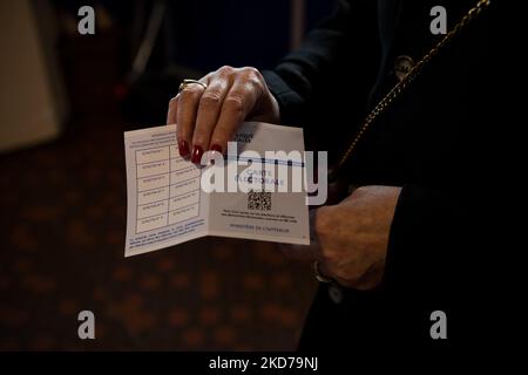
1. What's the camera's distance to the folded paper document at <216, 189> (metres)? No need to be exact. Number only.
0.66
